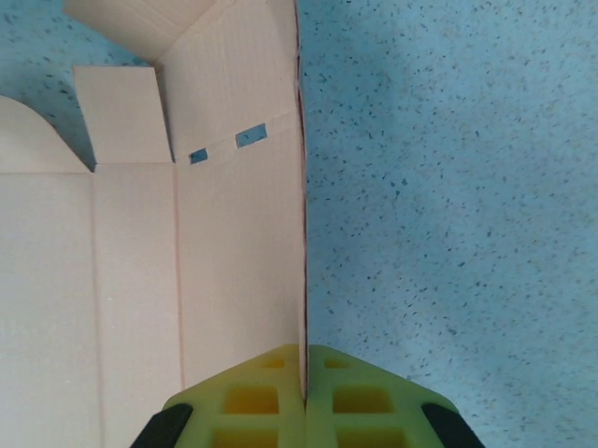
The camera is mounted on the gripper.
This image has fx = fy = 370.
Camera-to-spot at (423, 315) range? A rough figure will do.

Roughly 24 centimeters

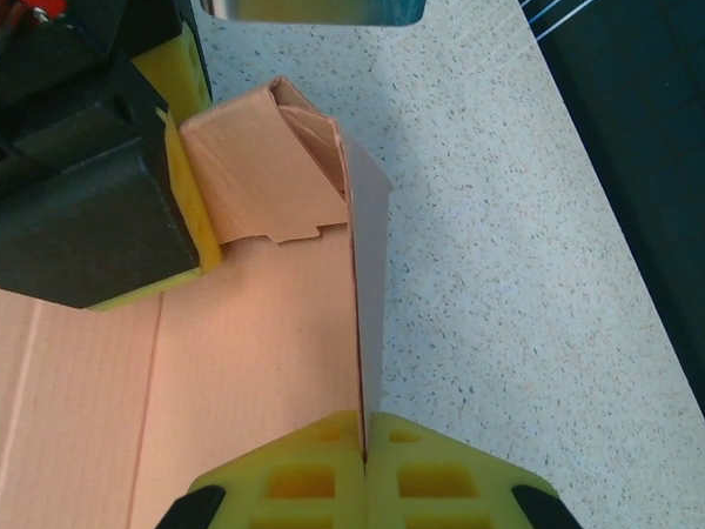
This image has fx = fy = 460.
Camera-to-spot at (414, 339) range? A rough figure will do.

Roughly 26 centimeters

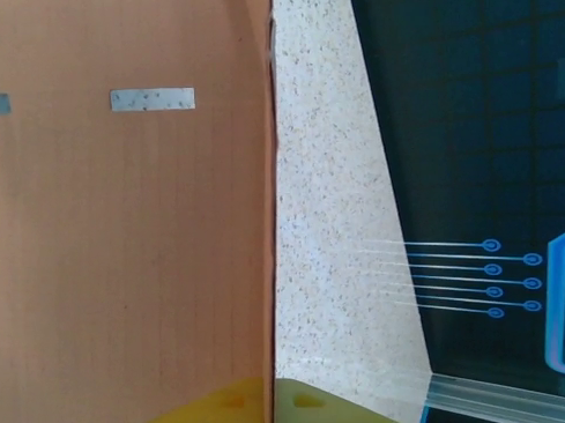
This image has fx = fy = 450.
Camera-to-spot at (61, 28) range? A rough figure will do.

Roughly 11 centimeters

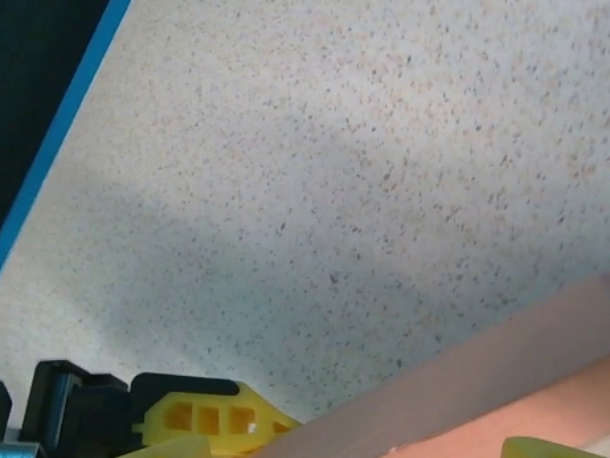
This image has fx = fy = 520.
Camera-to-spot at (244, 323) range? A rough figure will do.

Roughly 37 centimeters

